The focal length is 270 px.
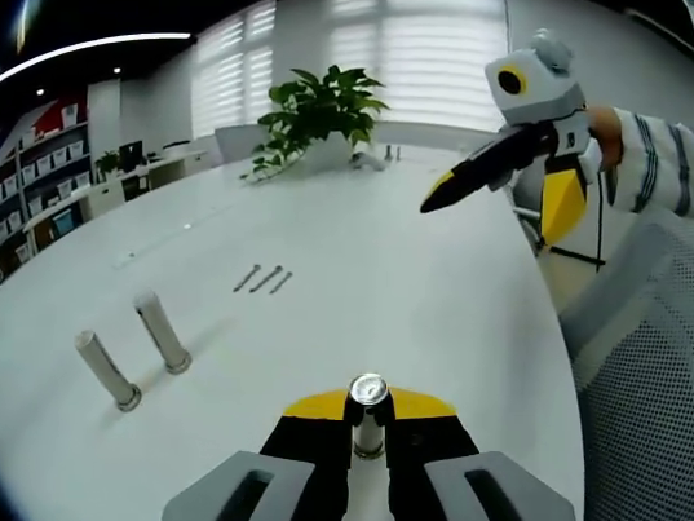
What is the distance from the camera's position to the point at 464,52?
1.688 m

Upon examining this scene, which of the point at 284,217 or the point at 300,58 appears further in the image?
the point at 300,58

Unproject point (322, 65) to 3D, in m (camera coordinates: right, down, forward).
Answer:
(-0.278, -1.970, 2.251)

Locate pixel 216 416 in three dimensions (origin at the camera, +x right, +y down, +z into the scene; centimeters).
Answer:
(-8.7, 10.1, 14.4)

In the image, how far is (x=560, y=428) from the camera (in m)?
0.116

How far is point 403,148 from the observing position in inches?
62.50

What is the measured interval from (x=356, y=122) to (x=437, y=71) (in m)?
1.772

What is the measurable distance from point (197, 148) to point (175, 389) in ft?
13.197

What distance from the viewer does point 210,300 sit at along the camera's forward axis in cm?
25.5

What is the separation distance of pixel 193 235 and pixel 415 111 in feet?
7.535

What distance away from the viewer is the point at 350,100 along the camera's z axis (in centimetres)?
72.3

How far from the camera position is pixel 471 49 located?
1652mm

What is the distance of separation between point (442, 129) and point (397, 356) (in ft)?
7.784

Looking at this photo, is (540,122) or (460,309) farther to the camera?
(460,309)

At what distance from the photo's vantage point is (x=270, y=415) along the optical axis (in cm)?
14.9

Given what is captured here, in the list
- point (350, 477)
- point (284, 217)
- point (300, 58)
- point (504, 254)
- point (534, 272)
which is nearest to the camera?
point (350, 477)

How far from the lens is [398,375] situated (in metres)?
0.177

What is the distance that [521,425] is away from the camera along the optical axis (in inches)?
5.02

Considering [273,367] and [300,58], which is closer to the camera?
[273,367]

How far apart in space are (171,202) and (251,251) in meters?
0.487

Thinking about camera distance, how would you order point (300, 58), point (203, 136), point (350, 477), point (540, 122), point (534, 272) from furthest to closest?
point (203, 136) > point (300, 58) > point (534, 272) > point (540, 122) > point (350, 477)

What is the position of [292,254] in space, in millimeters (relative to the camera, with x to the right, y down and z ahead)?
(-68, -8, 342)

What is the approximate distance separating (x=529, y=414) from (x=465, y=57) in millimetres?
2587
